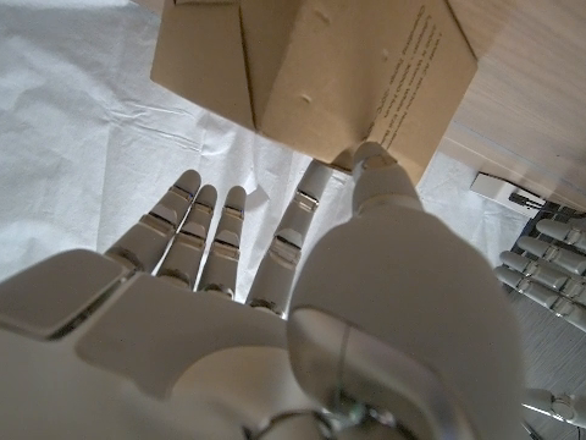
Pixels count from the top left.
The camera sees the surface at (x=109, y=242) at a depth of 57 centimeters.
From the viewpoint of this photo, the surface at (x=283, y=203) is 65 centimeters away.
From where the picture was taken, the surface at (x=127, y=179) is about 53 centimeters away.
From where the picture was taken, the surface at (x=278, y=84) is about 10 centimeters away.
